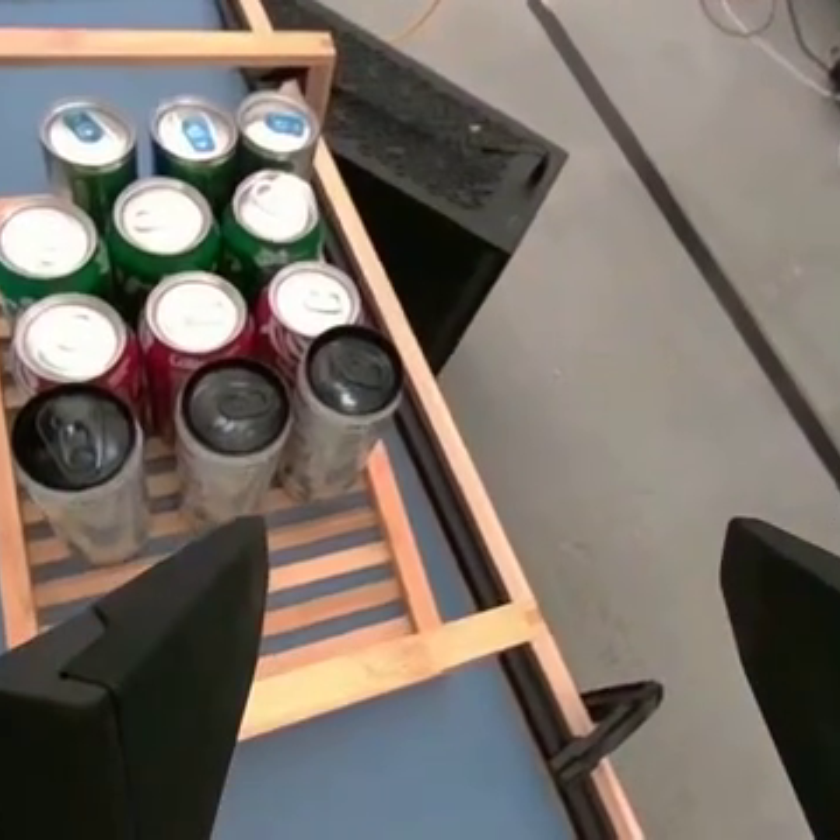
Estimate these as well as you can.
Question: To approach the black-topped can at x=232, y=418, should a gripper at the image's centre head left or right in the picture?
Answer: left

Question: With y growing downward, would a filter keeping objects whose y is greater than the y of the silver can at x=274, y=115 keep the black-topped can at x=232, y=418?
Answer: yes

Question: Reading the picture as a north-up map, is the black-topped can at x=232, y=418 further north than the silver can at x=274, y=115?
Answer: no

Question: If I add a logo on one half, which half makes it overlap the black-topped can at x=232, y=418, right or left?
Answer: left

